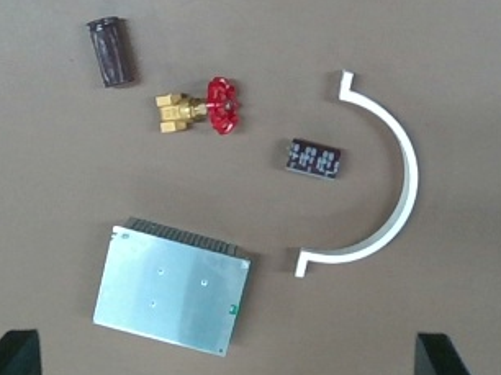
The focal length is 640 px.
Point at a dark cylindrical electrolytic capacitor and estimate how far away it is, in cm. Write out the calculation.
Position in the image: (112, 49)
Edges: (104, 18), (116, 85)
Apparent span = √((116 - 104)² + (85 - 18)²) = 68 px
Actual span ≈ 6.2 cm
Distance from the camera = focal length · actual span / apparent span = 640 · 6.2 / 68 = 58.4 cm
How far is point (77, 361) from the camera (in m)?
0.64
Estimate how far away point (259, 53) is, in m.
0.59
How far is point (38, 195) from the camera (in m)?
0.62
